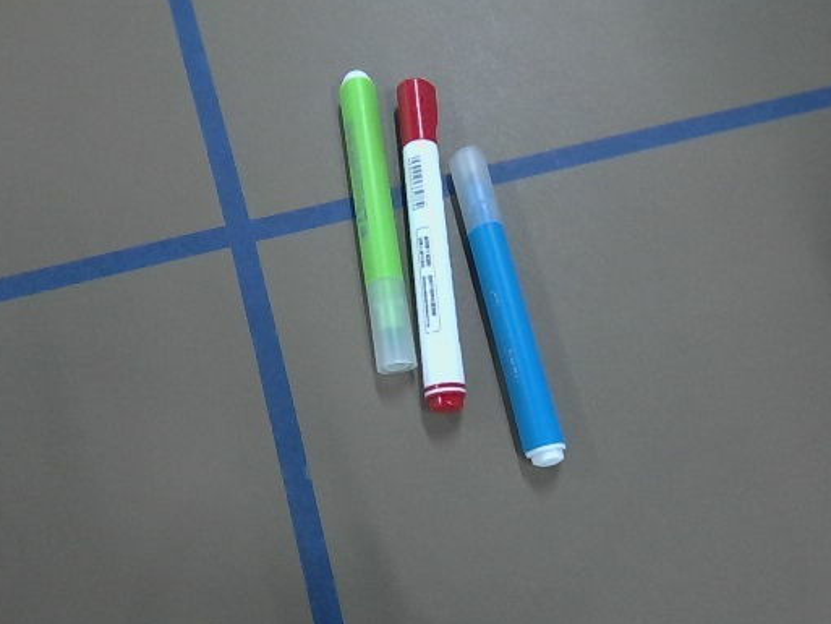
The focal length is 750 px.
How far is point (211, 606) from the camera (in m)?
0.262
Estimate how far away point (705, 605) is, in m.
0.270
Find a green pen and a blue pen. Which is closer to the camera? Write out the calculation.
Green pen: at (358, 101), depth ≈ 31.6 cm
Blue pen: at (543, 441), depth ≈ 27.3 cm
Compare the depths: 27.3 < 31.6
Closer: blue pen
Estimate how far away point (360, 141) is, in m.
0.311
